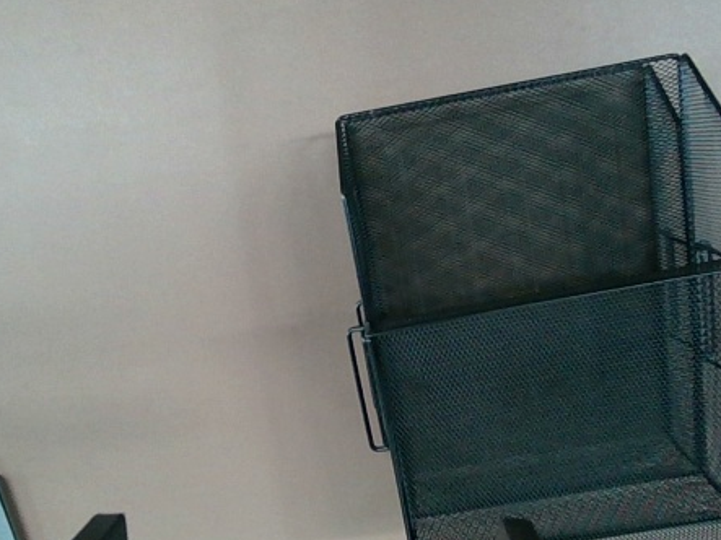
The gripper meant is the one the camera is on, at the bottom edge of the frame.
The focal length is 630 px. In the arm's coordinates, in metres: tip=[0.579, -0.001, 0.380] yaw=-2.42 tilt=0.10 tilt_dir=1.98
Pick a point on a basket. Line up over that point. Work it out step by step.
Basket: pixel (560, 327)
Where the gripper would land: (357, 279)
Offset right in the picture ≈ 0.174 m
Offset up in the picture ≈ -0.043 m
Picture right, in the arm's axes = (cos(yaw), sin(yaw)) = (cos(-2.42), sin(-2.42)) = (-0.751, -0.661)
Picture up, in the arm's axes = (-sin(yaw), cos(yaw)) = (0.661, -0.751)
Move = offset right × picture right + offset up × picture up = 0.174 × (-0.751, -0.661) + (-0.043) × (0.661, -0.751) = (-0.159, -0.083) m
Target = tip + move = (0.579, -0.001) + (-0.159, -0.083) = (0.420, -0.084) m
Length of the move = √((-0.159)² + (-0.083)²) = 0.179 m
Already lined up (within 0.02 m)? 0.179 ≥ 0.02, so no
